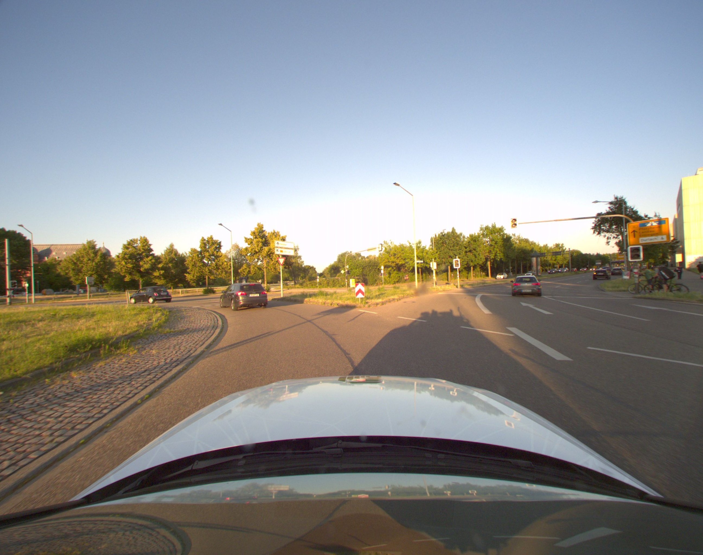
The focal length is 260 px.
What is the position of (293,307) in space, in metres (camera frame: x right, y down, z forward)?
(-3.53, 1.75, 14.64)

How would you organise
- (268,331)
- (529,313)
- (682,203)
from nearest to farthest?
1. (268,331)
2. (529,313)
3. (682,203)

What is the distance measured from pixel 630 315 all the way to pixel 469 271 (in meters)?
62.8

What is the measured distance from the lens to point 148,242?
41679 millimetres

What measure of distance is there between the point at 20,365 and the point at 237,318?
630cm

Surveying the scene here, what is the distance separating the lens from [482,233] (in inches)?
2606

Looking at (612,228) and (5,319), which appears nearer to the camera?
(5,319)

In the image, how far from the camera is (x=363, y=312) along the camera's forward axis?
11.6 metres

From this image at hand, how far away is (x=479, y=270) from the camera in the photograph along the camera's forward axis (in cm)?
7584

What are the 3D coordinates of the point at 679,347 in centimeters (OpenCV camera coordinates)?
(640, 139, 521)

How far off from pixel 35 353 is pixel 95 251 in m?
56.9

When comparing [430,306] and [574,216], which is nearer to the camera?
[430,306]

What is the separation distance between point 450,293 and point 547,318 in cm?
1297

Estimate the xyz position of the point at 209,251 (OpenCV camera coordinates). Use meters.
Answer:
(-23.17, -3.75, 41.48)

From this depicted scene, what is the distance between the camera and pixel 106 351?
5.49 metres

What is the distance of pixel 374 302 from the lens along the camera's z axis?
14.3m

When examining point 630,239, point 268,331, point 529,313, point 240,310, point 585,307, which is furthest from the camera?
point 630,239

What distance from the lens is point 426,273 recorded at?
57158 millimetres

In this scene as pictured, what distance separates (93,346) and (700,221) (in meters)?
111

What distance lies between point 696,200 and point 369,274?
87.2 meters

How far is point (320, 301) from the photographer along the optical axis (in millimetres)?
16692

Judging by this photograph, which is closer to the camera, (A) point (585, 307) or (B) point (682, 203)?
(A) point (585, 307)

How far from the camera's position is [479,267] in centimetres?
7478
